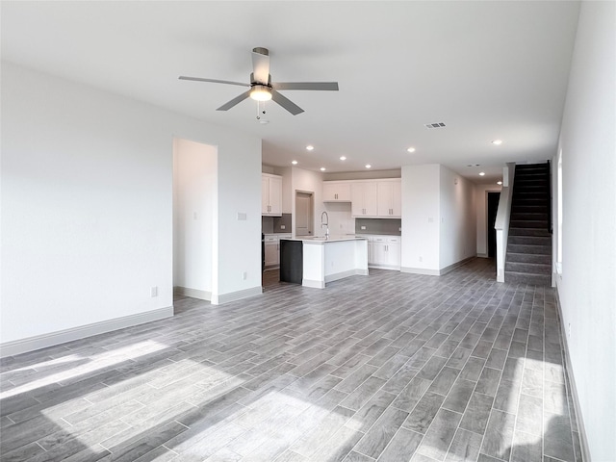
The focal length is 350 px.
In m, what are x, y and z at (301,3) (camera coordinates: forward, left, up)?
(2.30, 0.04, 1.50)

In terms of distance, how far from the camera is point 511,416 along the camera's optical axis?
7.66ft

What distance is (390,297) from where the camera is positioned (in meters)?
5.95

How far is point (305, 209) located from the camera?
34.6 feet

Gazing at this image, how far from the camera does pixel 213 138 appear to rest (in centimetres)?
526

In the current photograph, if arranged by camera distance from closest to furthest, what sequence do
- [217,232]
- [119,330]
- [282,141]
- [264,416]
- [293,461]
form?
[293,461] < [264,416] < [119,330] < [217,232] < [282,141]

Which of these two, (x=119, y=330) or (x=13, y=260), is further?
(x=119, y=330)

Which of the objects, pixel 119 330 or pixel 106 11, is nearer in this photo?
pixel 106 11

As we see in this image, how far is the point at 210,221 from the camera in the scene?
549 cm

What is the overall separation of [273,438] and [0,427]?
173 cm

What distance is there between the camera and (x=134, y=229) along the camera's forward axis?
14.1 ft

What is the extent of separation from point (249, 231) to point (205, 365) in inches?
118

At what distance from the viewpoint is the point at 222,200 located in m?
5.39

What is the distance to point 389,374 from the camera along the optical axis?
9.71ft

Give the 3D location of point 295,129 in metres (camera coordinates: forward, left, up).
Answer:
(5.54, 0.21, 1.61)

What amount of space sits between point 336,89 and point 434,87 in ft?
4.85

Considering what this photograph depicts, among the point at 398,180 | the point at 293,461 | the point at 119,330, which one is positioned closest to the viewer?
the point at 293,461

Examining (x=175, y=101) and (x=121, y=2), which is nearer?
(x=121, y=2)

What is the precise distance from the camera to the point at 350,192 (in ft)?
33.3

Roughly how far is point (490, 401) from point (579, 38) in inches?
104

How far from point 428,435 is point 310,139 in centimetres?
502

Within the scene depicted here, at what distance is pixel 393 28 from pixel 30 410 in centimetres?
375

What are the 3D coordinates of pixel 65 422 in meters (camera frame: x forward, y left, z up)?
(2.25, 1.56, -1.23)
